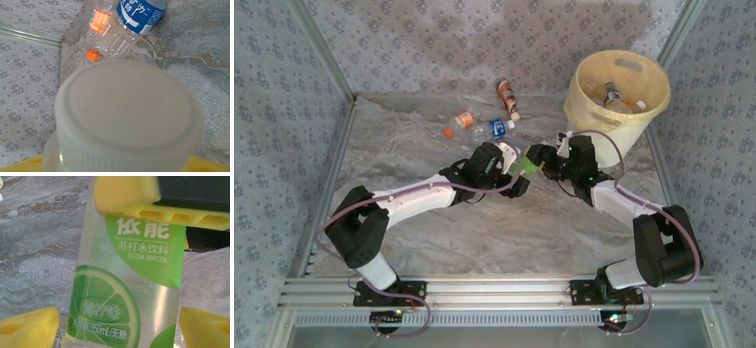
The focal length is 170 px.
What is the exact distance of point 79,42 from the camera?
58.9 centimetres

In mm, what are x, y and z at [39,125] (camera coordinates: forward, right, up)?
(723, -321, -170)

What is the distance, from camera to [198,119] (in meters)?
0.057

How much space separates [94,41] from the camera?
36.6cm

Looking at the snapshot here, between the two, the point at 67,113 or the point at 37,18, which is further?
the point at 37,18

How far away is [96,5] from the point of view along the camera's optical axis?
352 mm

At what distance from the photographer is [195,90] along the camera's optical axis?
21.5 cm

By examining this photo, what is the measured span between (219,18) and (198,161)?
18.4 centimetres

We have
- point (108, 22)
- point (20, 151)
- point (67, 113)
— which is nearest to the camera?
point (67, 113)

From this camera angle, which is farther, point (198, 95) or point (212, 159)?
point (198, 95)

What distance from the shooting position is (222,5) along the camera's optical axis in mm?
202

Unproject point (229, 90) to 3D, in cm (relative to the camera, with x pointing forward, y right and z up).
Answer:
(18.4, 11.9, -0.5)

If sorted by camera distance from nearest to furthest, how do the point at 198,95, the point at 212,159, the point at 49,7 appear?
the point at 212,159 → the point at 198,95 → the point at 49,7

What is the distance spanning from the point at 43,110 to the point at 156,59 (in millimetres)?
619

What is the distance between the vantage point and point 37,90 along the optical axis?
75.0 cm

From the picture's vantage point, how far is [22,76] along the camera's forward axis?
72.6 cm

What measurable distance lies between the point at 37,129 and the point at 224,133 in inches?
27.81

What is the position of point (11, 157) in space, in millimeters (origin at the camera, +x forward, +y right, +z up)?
(642, -402, -280)

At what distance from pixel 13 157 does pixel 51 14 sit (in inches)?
22.41

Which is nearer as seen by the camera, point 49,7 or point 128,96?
point 128,96

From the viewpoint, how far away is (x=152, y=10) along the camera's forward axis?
0.246 m

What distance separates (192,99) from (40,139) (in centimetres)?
76.8

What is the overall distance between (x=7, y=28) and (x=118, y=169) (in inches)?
33.07
